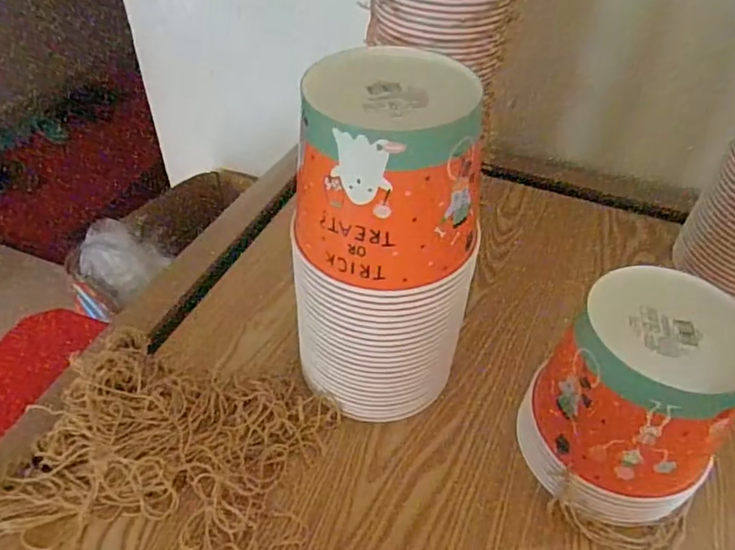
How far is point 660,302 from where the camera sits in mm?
463

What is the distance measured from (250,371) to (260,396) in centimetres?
5.0

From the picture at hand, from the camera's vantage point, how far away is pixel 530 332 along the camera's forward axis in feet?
2.197

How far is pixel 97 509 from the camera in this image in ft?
1.598

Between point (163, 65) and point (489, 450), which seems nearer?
point (489, 450)

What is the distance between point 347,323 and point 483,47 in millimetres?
385

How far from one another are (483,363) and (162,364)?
35.0 cm

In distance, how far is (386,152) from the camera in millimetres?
368

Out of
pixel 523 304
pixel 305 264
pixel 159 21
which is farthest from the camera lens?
pixel 159 21

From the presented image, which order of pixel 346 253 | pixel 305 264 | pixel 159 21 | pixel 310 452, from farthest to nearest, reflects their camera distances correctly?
pixel 159 21
pixel 310 452
pixel 305 264
pixel 346 253

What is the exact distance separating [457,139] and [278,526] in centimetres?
35.8

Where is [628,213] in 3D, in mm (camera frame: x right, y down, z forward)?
(391, -93, 844)

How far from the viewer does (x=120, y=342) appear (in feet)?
1.966

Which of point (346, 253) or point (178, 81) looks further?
point (178, 81)

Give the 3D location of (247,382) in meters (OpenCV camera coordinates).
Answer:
(-0.125, 0.112, 0.587)

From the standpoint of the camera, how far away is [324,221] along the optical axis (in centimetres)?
42.2

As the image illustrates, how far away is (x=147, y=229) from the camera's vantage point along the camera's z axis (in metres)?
1.142

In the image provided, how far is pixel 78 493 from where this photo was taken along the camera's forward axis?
1.613 ft

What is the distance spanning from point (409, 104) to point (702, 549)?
45.6 cm

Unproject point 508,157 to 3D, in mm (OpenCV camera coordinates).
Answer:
(229, -191, 912)

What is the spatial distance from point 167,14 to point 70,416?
910 mm

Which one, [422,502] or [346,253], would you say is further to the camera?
[422,502]

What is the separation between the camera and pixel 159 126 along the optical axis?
4.162 feet
